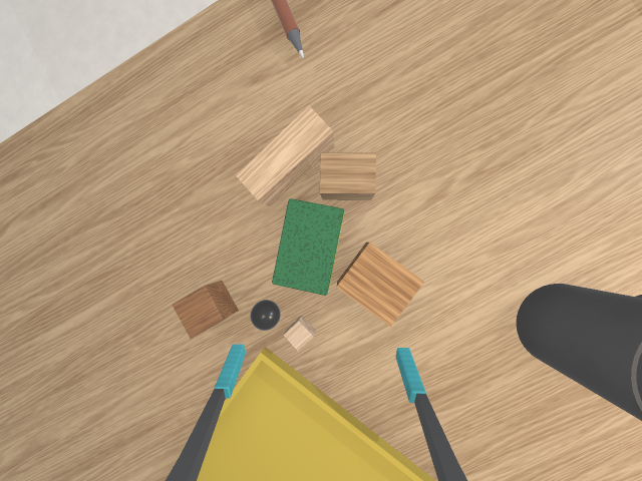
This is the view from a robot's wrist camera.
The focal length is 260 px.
Question: Depth reading at the ball located at <265, 315>? No need to be exact. Tell me briefly.
Answer: Close to 26 centimetres.

Question: What's the distance to the block located at <379, 284> from the camera position? No need to be exact. Tell me briefly.
Answer: Its depth is about 25 centimetres.

Question: Which is the more distant of the point at <312, 396> and the mug located at <588, 339>? Tell me briefly.
Answer: It's the point at <312, 396>.

Question: How far from the camera would you say the cube located at <205, 308> is? No need to be exact. Tell me briefly.
Answer: The cube located at <205, 308> sits about 26 centimetres away.

Question: Please compute the straight-line distance between the ball located at <265, 315> and the point at <312, 396>. No need to be exact. Tell me briefly.
Answer: Approximately 10 centimetres.

